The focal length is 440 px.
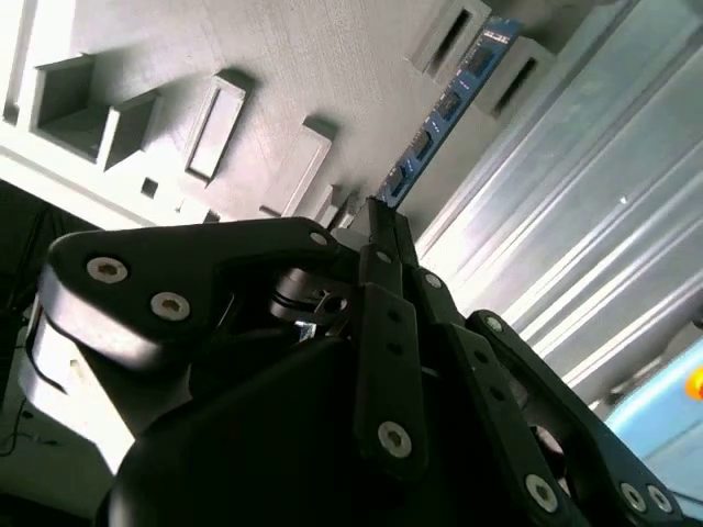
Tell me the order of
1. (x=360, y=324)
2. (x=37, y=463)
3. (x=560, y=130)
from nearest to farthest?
(x=360, y=324)
(x=560, y=130)
(x=37, y=463)

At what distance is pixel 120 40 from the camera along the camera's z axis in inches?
8.16

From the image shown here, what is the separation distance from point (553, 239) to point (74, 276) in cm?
25.4

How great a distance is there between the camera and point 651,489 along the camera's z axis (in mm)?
89

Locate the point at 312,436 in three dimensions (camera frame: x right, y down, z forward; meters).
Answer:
(-0.006, 0.028, 0.068)

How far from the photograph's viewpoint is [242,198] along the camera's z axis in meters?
0.248

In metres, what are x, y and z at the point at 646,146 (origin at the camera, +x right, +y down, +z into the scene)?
(0.158, -0.061, 0.229)

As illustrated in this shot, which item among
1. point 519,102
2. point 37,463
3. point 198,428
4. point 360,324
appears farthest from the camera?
point 37,463

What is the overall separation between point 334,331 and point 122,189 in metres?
0.204

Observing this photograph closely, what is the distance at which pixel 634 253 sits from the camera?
0.263 m

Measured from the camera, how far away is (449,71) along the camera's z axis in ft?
0.614

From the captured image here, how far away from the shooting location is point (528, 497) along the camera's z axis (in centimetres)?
6.5

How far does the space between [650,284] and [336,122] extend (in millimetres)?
223

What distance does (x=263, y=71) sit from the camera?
212 mm

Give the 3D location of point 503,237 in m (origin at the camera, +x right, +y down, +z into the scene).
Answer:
(0.092, -0.013, 0.261)

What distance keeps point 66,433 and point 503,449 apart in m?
1.921

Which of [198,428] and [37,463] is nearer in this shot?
[198,428]

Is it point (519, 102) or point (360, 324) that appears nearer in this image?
point (360, 324)

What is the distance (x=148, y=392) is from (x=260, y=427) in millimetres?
21

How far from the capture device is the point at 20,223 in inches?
42.91

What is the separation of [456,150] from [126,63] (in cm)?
17.2

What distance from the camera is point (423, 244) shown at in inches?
10.46

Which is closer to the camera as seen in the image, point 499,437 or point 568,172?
point 499,437
